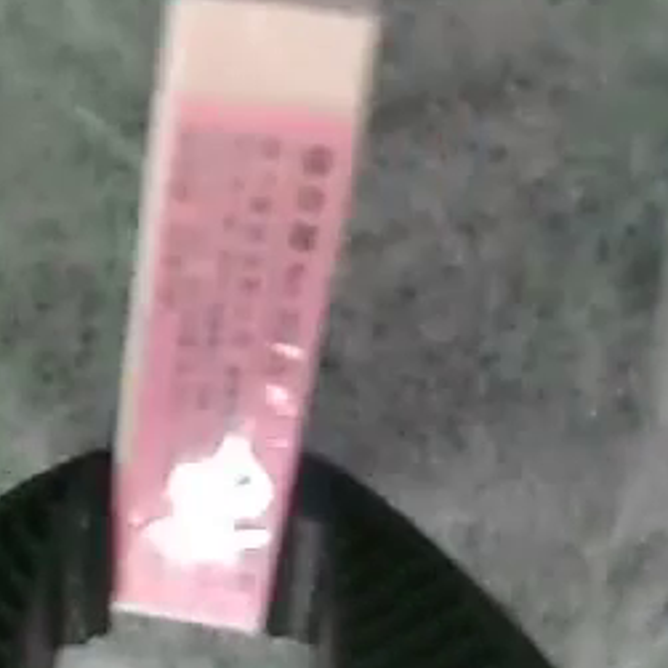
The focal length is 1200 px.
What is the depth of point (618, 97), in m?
0.11
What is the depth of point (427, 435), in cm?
12.3
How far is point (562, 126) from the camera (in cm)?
10.9
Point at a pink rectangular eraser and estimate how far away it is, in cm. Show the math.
Position in the image: (251, 254)
Edge pixels: (133, 282), (325, 311)
Span in pixels = sqrt((325 - 133)**2 + (311 - 282)**2) = 194 px
Physical span ~ 1.8 cm
Distance = focal length * physical span / span in pixels = 1200 * 1.8 / 194 = 11.1 cm
